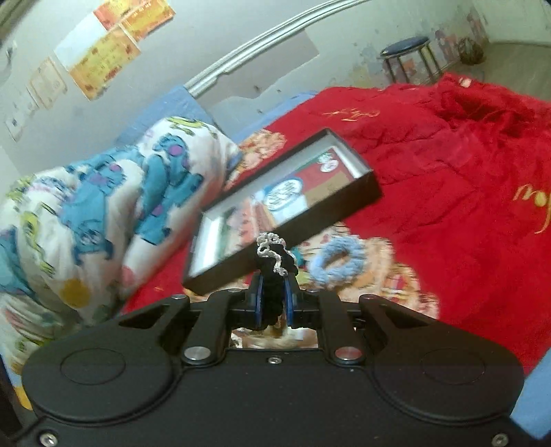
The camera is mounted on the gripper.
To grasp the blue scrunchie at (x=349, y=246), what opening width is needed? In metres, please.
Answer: approx. 0.060 metres
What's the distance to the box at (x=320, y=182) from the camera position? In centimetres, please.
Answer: approx. 39.9 centimetres
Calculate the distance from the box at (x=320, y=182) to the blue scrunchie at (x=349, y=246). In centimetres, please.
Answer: approx. 16.5 centimetres
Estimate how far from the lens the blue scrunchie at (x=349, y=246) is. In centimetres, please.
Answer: approx. 25.8 centimetres
